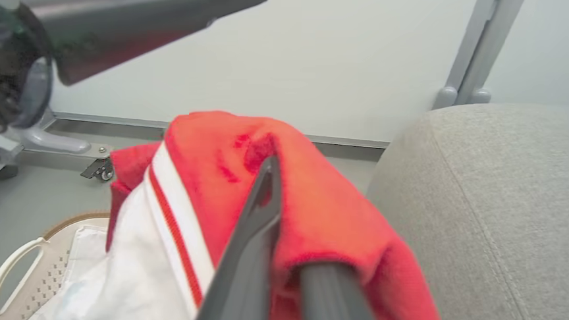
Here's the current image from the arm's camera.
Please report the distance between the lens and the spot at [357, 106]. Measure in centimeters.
About 71.8 centimeters.
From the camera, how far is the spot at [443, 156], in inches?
The depth is 14.1 inches.
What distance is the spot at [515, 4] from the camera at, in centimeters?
Its depth is about 55.9 centimeters.
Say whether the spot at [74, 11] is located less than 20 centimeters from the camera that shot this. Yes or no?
yes
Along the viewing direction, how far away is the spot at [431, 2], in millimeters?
Roughly 568 millimeters.
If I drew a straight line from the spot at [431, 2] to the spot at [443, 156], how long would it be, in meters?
I get 0.362 meters.
